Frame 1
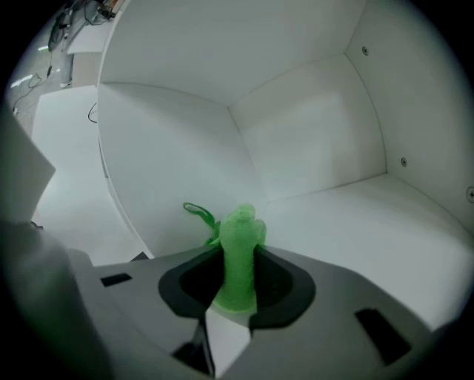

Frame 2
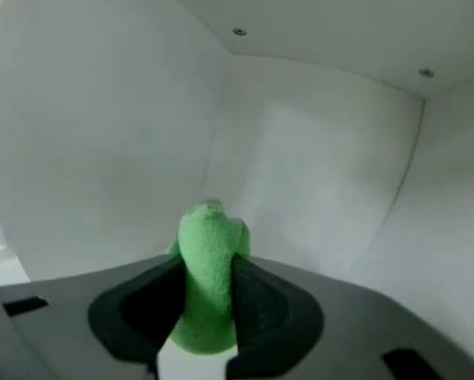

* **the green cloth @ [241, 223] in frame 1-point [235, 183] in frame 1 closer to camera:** green cloth @ [241, 223] in frame 1
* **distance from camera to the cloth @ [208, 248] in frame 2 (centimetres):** 9.8
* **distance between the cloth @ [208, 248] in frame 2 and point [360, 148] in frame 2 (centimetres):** 19.6
